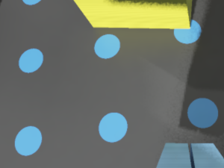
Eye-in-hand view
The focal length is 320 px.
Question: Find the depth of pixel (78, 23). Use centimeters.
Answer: The depth is 14.7cm.

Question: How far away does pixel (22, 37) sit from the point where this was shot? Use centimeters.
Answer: It's about 15.3cm away.

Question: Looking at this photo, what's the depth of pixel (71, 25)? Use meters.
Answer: It's roughly 0.148m from the lens.

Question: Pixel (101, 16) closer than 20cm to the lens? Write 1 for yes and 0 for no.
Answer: 1

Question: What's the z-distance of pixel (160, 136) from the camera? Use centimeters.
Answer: Depth: 12.2cm.

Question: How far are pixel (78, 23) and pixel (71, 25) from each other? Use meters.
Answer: Around 0.003m.

